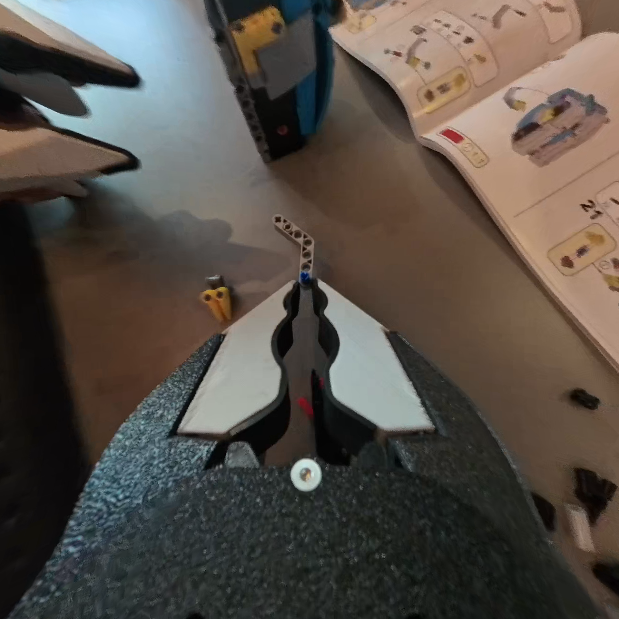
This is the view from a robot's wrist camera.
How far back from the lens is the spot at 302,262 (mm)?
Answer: I'd say 152 mm.
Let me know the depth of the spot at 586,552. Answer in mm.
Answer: Roughly 126 mm.
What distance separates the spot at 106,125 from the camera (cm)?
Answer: Close to 22.3 cm.
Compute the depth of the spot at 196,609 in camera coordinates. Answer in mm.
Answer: Approximately 37 mm.
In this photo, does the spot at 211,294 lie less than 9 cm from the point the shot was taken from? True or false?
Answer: false
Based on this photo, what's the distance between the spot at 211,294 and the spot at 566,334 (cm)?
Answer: Straight line: 20.8 cm.
